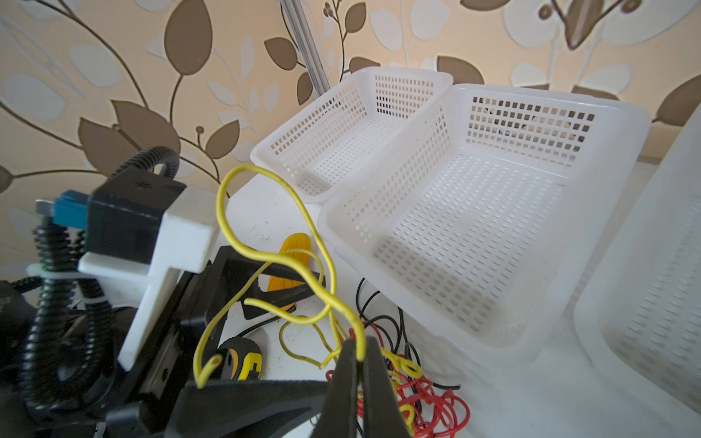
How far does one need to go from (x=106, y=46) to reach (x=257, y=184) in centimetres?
33.4

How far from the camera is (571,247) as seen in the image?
215mm

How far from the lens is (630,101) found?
0.353 meters

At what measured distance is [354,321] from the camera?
9.3 cm

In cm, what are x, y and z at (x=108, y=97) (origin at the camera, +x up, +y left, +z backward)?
(19.7, 46.2, -45.2)

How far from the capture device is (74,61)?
0.410m

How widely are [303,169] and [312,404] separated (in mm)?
475

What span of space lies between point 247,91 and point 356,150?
0.327 meters

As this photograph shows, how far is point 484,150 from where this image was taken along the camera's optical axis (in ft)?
1.443

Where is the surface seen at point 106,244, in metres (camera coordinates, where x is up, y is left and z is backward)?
(-0.012, 0.103, -0.100)

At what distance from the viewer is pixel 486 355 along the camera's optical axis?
18.7 centimetres

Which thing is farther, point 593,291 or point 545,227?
point 545,227

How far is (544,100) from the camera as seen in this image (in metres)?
0.347

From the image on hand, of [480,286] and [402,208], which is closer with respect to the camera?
[480,286]

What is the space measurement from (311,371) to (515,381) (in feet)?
0.760

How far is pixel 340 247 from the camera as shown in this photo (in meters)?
0.286

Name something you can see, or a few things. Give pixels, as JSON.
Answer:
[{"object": "yellow cable", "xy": [288, 261]}]

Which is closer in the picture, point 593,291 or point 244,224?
point 593,291
